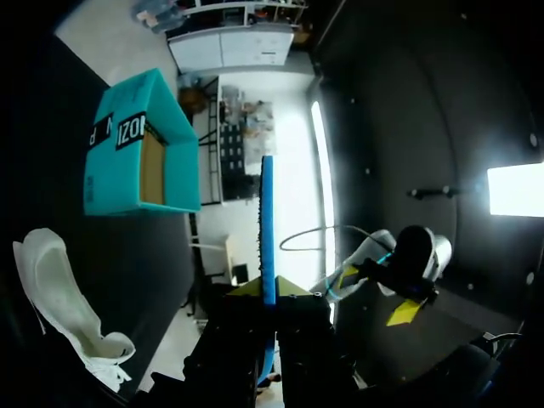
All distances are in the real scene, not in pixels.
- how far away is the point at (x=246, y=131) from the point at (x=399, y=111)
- ~8.5 feet
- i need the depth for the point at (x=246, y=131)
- ~9.8 feet
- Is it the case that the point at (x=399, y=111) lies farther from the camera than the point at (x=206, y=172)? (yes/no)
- no
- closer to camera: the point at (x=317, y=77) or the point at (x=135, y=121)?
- the point at (x=135, y=121)
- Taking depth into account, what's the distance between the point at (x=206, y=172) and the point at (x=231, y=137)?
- ~2.5 feet
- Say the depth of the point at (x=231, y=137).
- ~8.8 feet
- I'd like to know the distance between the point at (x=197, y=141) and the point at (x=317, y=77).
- ~10.8 feet
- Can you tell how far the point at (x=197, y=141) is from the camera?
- ~2.0 feet
